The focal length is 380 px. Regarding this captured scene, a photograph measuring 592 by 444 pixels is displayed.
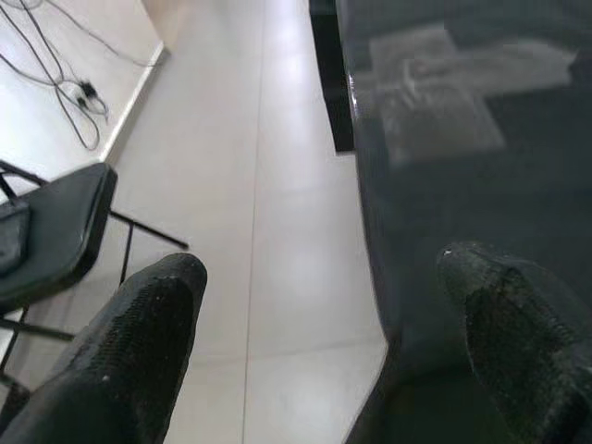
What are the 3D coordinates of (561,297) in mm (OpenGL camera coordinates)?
(47, -13, -66)

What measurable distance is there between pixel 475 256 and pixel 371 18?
32.6cm

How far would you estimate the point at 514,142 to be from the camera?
210 millimetres

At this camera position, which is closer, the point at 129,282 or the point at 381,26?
the point at 129,282

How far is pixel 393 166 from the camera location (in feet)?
0.74

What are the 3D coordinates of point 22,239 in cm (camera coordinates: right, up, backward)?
(-56.7, -3.4, -77.0)

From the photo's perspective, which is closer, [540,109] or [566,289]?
[566,289]

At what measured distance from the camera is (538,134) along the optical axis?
0.21 metres

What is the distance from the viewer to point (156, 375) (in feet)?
0.22

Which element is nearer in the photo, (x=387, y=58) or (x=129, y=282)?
(x=129, y=282)

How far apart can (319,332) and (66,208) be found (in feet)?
2.08

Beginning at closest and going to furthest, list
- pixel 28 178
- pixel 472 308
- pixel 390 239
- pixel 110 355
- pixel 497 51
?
pixel 110 355, pixel 472 308, pixel 390 239, pixel 497 51, pixel 28 178

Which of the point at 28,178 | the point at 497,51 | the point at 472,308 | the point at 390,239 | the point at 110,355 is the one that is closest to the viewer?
the point at 110,355

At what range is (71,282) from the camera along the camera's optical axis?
708 millimetres

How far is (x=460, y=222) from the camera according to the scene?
18.6cm

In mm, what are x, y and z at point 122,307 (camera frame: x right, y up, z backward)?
(-33, -16, -70)

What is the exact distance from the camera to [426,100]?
25.6cm

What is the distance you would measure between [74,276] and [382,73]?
677mm

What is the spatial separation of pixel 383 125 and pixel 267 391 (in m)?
0.75

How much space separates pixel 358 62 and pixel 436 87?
7.6cm

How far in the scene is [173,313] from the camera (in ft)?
0.26

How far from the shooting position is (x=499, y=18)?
0.944 ft
